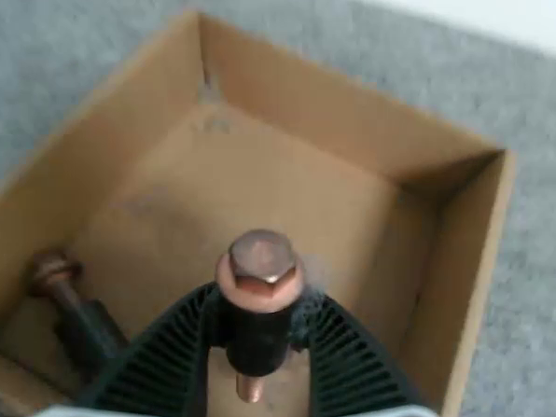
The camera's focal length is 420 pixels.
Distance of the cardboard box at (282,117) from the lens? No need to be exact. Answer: 0.21 meters, roughly.
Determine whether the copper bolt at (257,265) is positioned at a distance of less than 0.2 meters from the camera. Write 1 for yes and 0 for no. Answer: 1
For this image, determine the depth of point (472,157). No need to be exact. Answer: Point (472,157) sits about 0.18 meters away.
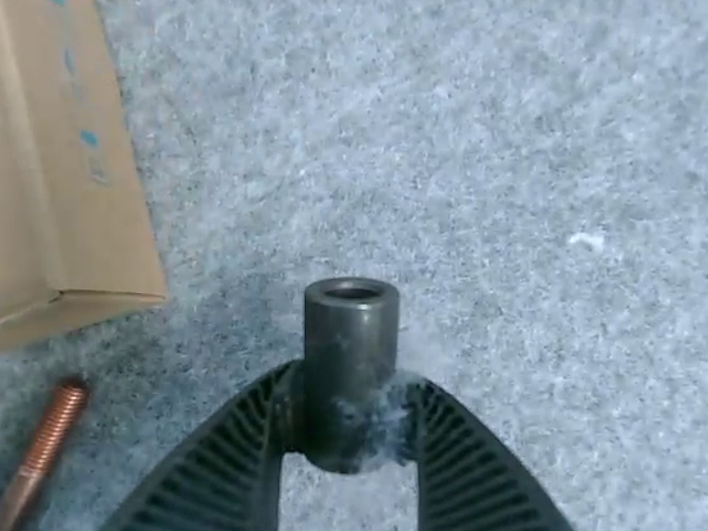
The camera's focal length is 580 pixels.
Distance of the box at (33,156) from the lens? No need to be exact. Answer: 0.14 meters, roughly.
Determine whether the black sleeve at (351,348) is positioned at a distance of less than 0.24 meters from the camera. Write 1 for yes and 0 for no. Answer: 1
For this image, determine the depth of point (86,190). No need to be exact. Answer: Point (86,190) sits about 0.16 meters away.
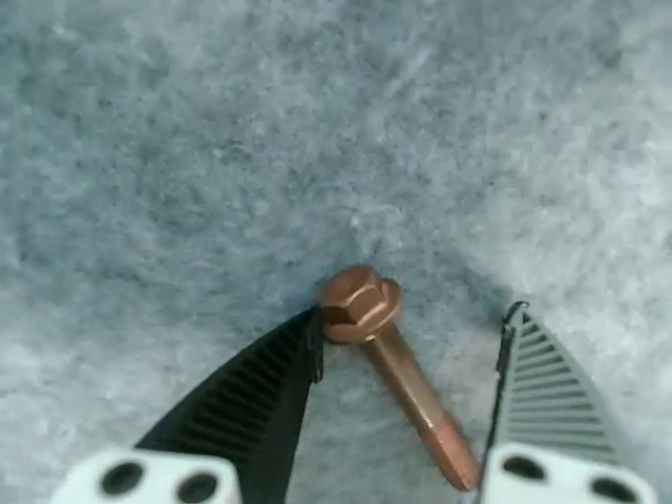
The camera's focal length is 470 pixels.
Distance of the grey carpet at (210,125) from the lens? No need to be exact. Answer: 0.11 meters, roughly.
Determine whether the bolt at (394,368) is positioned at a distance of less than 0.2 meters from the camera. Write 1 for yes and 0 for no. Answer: 1
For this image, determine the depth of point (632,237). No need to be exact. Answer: Point (632,237) sits about 0.13 meters away.
